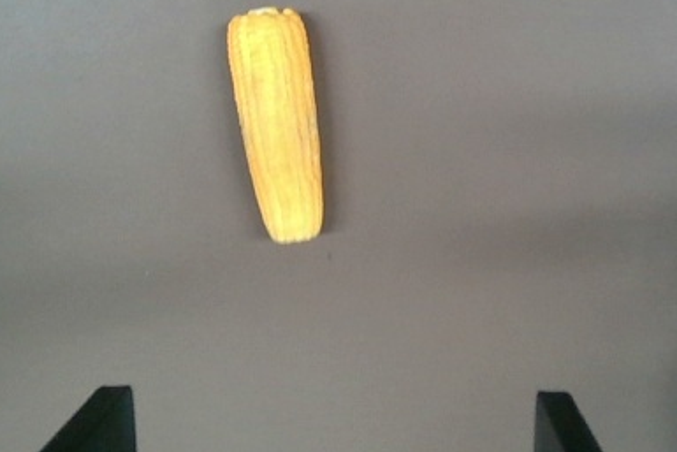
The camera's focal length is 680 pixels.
Verify: width of the corn > 0.06 m?
A. Yes
B. No
B.
I'm curious how long the corn is.
A. 0.033 m
B. 0.155 m
C. 0.071 m
B.
